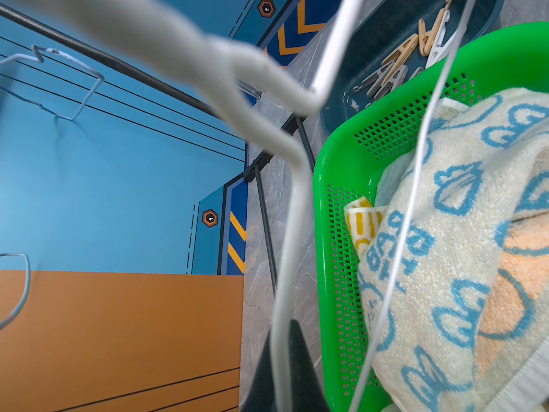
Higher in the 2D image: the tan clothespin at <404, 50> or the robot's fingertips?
The tan clothespin at <404, 50> is higher in the 2D image.
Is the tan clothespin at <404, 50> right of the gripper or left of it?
Right, as far as I can tell.
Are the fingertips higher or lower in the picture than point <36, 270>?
In the picture, the fingertips appear lower than point <36, 270>.
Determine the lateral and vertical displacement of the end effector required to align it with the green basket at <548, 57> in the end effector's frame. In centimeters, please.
You'd move 20.6 centimeters to the right and 10.1 centimeters up.
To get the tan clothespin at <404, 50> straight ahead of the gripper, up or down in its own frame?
Go up.
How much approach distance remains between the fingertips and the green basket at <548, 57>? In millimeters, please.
The green basket at <548, 57> is 147 millimeters ahead.
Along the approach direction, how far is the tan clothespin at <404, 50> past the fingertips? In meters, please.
About 0.363 meters along the axis.
